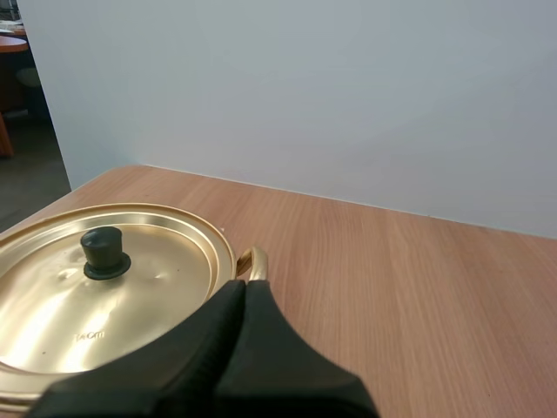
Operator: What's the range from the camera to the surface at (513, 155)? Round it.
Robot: approximately 42 centimeters
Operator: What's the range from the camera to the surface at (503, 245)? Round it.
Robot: approximately 44 centimeters
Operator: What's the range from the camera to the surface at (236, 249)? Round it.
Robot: approximately 37 centimeters
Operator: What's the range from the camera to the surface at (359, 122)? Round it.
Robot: approximately 44 centimeters
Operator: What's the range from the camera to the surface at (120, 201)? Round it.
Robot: approximately 43 centimeters
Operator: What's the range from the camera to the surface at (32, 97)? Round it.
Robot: approximately 258 centimeters
